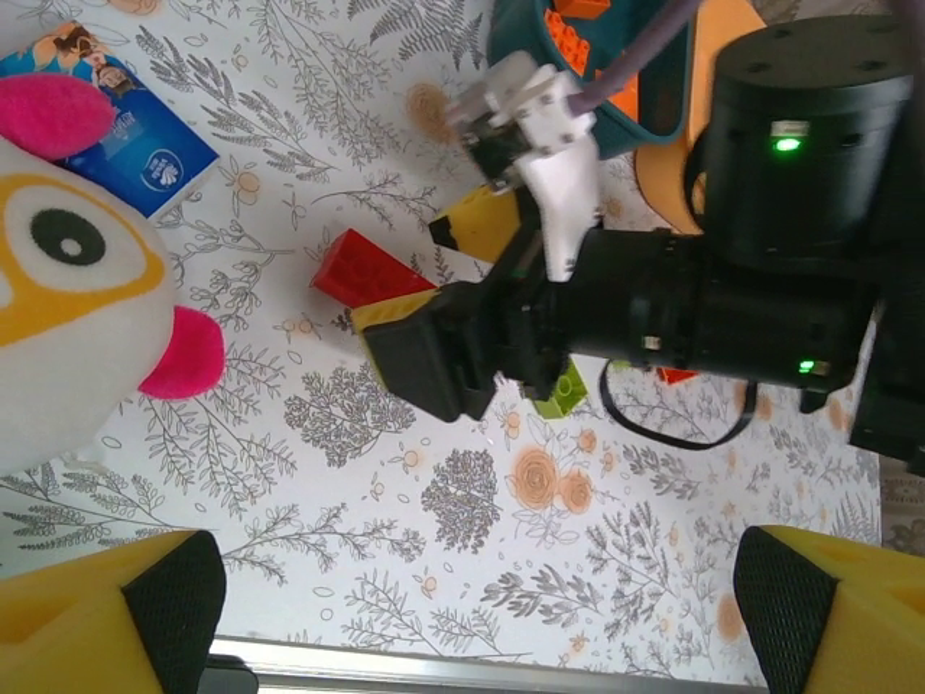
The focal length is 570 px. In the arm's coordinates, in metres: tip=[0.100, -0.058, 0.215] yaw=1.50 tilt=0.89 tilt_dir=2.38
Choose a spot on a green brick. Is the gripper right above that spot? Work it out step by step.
Green brick: at (570, 393)
Where the gripper would land: (197, 493)
Error right in the picture ≈ 0.224 m
Error up in the picture ≈ 0.055 m
Picture right, in the arm's axes = (cos(yaw), sin(yaw)) = (cos(1.50), sin(1.50)) = (0.071, 0.997)
Picture up, in the arm's axes = (-sin(yaw), cos(yaw)) = (-0.997, 0.071)
Move = error right * picture right + error up * picture up = 0.224 * (0.071, 0.997) + 0.055 * (-0.997, 0.071) = (-0.039, 0.227) m
Goal = tip + move = (0.100, -0.058) + (-0.039, 0.227) = (0.061, 0.169) m
Length of the move = sqrt((-0.039)^2 + 0.227^2) = 0.230 m
Lined up (within 0.02 m)? 0.230 >= 0.02, so no
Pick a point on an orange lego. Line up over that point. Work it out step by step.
Orange lego: at (575, 46)
Where the gripper would land: (197, 493)
Error right in the picture ≈ 0.242 m
Error up in the picture ≈ 0.326 m
Picture right, in the arm's axes = (cos(yaw), sin(yaw)) = (cos(1.50), sin(1.50)) = (0.071, 0.997)
Picture up, in the arm's axes = (-sin(yaw), cos(yaw)) = (-0.997, 0.071)
Move = error right * picture right + error up * picture up = 0.242 * (0.071, 0.997) + 0.326 * (-0.997, 0.071) = (-0.308, 0.264) m
Goal = tip + move = (0.100, -0.058) + (-0.308, 0.264) = (-0.208, 0.206) m
Length of the move = sqrt((-0.308)^2 + 0.264^2) = 0.406 m
Already lined up (within 0.02 m)? 0.406 >= 0.02, so no
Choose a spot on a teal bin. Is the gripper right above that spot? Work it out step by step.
Teal bin: at (518, 28)
Where the gripper would land: (197, 493)
Error right in the picture ≈ 0.166 m
Error up in the picture ≈ 0.293 m
Picture right, in the arm's axes = (cos(yaw), sin(yaw)) = (cos(1.50), sin(1.50)) = (0.071, 0.997)
Picture up, in the arm's axes = (-sin(yaw), cos(yaw)) = (-0.997, 0.071)
Move = error right * picture right + error up * picture up = 0.166 * (0.071, 0.997) + 0.293 * (-0.997, 0.071) = (-0.280, 0.186) m
Goal = tip + move = (0.100, -0.058) + (-0.280, 0.186) = (-0.180, 0.128) m
Length of the move = sqrt((-0.280)^2 + 0.186^2) = 0.336 m
Lined up (within 0.02 m)? 0.336 >= 0.02, so no
